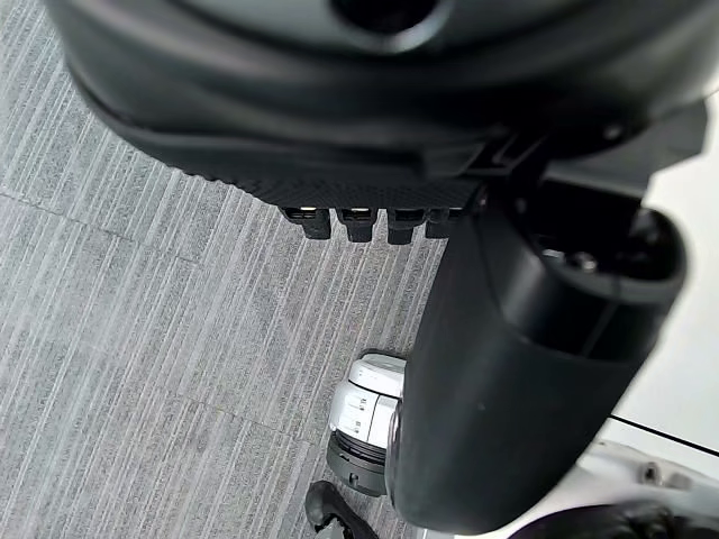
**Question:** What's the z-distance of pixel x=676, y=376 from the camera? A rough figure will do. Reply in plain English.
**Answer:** Around 330mm.

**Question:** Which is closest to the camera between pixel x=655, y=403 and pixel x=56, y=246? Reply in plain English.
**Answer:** The closer one is pixel x=655, y=403.

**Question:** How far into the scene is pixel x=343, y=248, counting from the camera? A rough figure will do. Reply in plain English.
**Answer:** Roughly 632mm from the viewpoint.

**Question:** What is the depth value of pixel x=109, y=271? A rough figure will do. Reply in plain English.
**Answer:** About 616mm.

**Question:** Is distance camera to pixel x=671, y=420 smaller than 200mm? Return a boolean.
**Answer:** false

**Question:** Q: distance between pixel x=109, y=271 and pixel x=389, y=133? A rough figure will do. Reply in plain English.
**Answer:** I'd say 742mm.

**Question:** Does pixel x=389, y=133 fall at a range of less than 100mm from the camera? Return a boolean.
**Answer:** true

